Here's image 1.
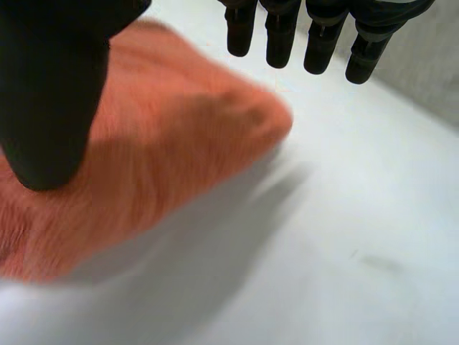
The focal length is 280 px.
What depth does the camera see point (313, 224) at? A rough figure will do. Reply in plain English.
Roughly 22 cm from the viewpoint.
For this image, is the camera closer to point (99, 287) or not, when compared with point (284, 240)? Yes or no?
Yes.
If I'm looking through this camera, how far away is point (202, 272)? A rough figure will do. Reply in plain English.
Roughly 16 cm from the viewpoint.
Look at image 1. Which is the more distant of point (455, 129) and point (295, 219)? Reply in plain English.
Farther: point (455, 129)
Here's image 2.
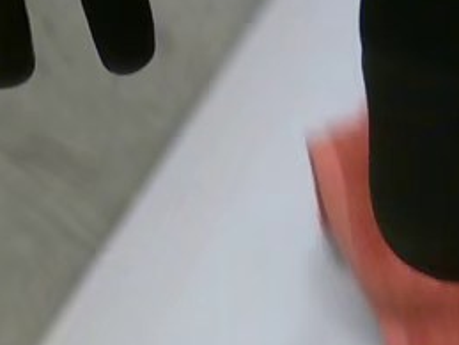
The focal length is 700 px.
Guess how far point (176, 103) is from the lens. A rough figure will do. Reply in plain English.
Roughly 71 cm from the viewpoint.
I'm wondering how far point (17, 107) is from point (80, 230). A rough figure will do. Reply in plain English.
13 cm or so.
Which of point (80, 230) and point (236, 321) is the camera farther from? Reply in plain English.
I'd go with point (80, 230).
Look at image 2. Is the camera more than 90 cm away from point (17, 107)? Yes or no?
No.
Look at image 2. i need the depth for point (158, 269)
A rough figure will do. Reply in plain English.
Looks like 52 cm.
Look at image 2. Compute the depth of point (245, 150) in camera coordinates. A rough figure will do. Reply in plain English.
Estimated at 55 cm.
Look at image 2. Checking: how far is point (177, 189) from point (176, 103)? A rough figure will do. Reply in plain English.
Best guess: 14 cm.
